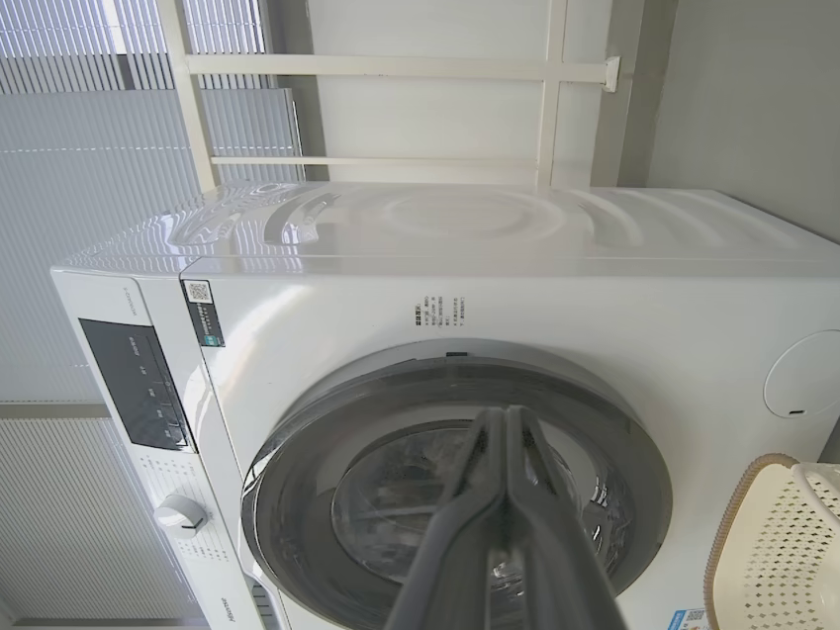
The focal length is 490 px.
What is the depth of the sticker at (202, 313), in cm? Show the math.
Real size: about 5.8 cm
Edges: (194, 280), (211, 346)
Apparent size = sqrt((211 - 194)^2 + (346 - 280)^2) = 68 px
Distance from the camera = focal length * real size / apparent size = 490 * 5.8 / 68 = 41.8 cm
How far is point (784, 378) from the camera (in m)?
0.462
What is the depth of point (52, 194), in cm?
109.5
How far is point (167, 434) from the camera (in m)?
0.459
